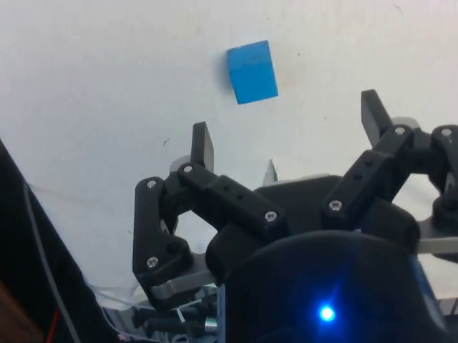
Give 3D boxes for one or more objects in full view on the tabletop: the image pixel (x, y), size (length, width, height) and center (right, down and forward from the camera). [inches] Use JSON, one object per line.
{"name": "blue cube", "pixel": [251, 71], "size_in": [2.0, 1.9, 2.0], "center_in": [1.1, -4.8, 20.5]}

